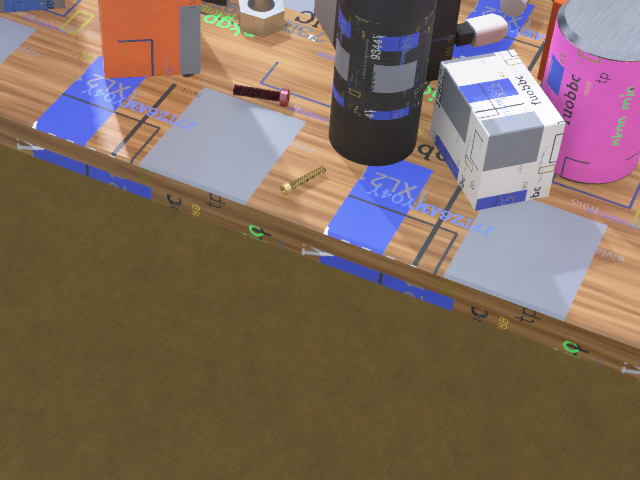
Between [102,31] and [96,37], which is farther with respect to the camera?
[96,37]

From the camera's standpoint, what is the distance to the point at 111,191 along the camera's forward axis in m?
2.106

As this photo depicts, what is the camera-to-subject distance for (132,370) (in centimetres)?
186.7

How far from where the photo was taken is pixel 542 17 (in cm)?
109.0

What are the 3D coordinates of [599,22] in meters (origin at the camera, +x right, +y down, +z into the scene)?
(0.175, -0.136, 0.900)

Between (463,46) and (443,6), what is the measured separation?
8.2 cm

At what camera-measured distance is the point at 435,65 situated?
3.331ft

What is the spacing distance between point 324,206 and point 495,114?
124 millimetres

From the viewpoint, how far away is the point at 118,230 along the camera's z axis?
2.049m

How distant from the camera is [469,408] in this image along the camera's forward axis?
1.857 m

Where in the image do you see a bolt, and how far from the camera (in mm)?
(301,180), 933 mm

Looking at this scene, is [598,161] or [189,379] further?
[189,379]

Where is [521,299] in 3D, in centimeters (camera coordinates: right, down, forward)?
(12.3, 3.6, 87.7)

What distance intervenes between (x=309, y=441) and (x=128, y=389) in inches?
9.59

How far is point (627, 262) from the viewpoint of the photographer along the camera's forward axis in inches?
35.67

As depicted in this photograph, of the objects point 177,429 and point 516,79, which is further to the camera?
point 177,429

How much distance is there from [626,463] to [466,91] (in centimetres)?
101.3

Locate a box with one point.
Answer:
(495, 129)

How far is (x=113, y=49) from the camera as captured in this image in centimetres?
98.7
